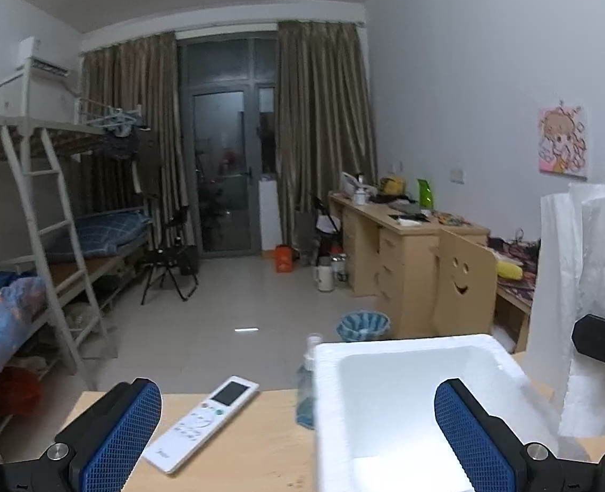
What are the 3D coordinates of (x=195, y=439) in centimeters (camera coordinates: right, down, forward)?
(-12.6, 22.2, 31.8)

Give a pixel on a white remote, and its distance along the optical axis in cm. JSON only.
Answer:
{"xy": [202, 426], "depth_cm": 33.9}

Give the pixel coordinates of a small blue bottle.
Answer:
(305, 394)

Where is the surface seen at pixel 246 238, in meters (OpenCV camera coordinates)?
(-0.644, -0.096, 3.741)

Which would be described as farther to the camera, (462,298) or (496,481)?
(462,298)

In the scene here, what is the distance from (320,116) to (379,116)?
62.1 centimetres

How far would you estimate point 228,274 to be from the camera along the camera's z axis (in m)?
3.205

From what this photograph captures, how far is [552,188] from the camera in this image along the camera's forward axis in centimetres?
111.9

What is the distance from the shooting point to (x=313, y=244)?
10.415 feet

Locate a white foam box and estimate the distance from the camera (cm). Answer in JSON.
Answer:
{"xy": [406, 442], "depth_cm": 27.7}

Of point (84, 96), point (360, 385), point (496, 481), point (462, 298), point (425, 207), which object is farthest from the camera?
point (84, 96)

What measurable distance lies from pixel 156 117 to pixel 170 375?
9.018ft

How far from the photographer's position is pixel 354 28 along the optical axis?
10.339 ft

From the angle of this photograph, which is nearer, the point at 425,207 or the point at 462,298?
the point at 462,298

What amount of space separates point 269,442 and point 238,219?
3.461 m

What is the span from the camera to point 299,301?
252.7cm

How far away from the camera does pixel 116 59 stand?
2.907 metres

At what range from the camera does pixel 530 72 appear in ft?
3.630

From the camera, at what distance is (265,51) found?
10.759 feet

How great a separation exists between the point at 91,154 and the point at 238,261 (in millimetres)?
2185
